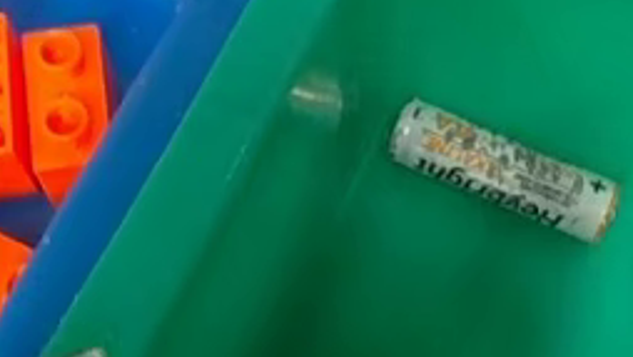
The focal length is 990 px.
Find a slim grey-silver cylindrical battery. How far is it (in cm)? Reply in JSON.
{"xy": [437, 143], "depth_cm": 20.6}
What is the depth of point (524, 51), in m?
0.18
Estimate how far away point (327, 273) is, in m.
0.21
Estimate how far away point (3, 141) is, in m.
0.20
